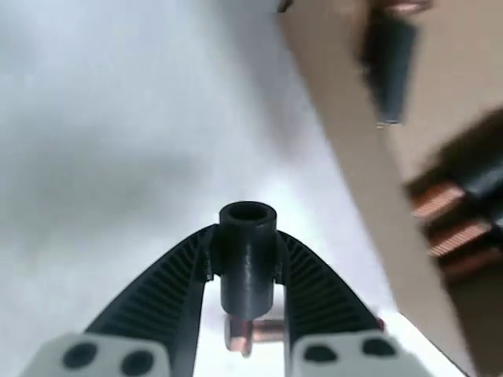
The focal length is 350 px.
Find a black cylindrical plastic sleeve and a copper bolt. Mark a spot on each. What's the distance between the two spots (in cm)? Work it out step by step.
Black cylindrical plastic sleeve: pixel (247, 243), depth ≈ 12.1 cm
Copper bolt: pixel (441, 198), depth ≈ 16.8 cm
Difference across the image ≈ 9.1 cm
Depth difference = 16.8 - 12.1 = 4.7 cm
Straight-line distance = √(difference across the image² + depth difference²) = √(9.1² + 4.7²) = 10.2 cm
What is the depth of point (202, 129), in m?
0.149
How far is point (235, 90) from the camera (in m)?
0.148
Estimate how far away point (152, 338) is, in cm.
8.3
